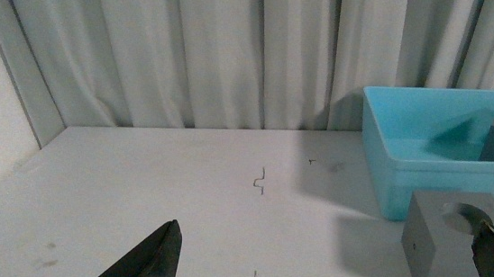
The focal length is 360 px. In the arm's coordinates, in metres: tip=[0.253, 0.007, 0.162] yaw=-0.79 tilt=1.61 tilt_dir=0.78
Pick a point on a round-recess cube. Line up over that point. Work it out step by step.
Round-recess cube: pixel (454, 247)
Spot straight below the gripper: below the picture
Error right in the picture ≈ 0.154 m
Error up in the picture ≈ 0.171 m
Picture right, in the arm's axes = (cos(yaw), sin(yaw)) = (cos(-0.79), sin(-0.79)) = (0.704, -0.710)
Picture up, in the arm's axes = (-sin(yaw), cos(yaw)) = (0.710, 0.704)
Move = error right × picture right + error up × picture up = 0.154 × (0.704, -0.710) + 0.171 × (0.710, 0.704) = (0.230, 0.011) m
Target = tip + move = (0.253, 0.007) + (0.230, 0.011) = (0.483, 0.018) m
Length of the move = √(0.230² + 0.011²) = 0.230 m
Lined up before moving (within 0.02 m)? 0.230 ≥ 0.02, so no
